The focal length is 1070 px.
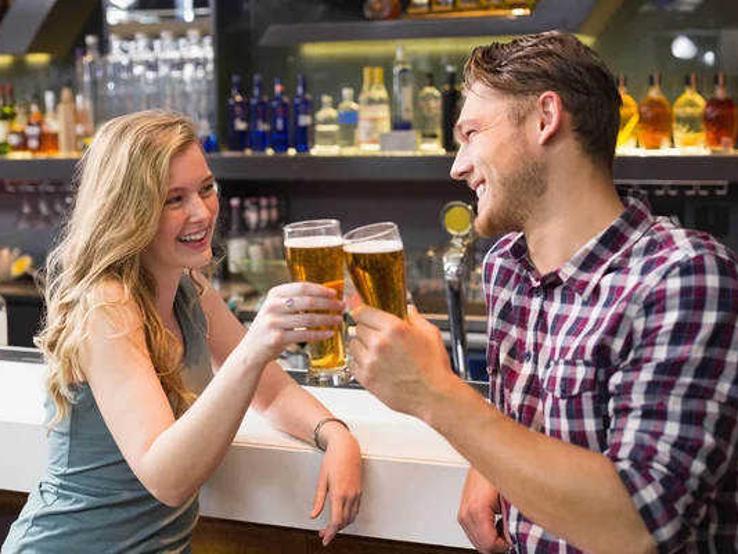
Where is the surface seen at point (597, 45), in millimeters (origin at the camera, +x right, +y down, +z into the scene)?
(854, -867, 3973)

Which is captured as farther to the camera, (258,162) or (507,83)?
(258,162)

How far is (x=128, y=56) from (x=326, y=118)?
88 centimetres

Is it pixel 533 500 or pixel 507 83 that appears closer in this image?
pixel 533 500

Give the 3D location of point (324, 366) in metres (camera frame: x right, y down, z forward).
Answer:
(-0.06, 0.12, 1.38)

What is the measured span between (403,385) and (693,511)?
33 centimetres

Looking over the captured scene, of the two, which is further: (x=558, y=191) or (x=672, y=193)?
(x=672, y=193)

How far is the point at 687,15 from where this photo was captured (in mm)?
3861

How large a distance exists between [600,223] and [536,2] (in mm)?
2487

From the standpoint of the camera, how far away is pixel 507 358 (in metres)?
1.42

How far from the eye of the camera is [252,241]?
4.22 meters

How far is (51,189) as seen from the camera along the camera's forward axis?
190 inches

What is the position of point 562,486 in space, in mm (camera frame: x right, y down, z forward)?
(202, 219, 1109)

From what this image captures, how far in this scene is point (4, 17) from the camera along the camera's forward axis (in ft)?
14.6

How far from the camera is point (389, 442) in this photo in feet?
5.38

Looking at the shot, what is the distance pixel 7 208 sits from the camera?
5.01m

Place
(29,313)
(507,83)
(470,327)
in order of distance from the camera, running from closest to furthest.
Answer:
(507,83) < (470,327) < (29,313)

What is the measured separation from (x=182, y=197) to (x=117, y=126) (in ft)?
0.52

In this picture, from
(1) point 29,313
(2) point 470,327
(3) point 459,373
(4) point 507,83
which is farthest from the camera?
(1) point 29,313

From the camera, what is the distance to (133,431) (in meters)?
1.49

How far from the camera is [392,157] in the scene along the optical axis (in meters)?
3.83

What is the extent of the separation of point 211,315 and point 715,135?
235 centimetres

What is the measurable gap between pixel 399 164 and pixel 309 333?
8.58 ft
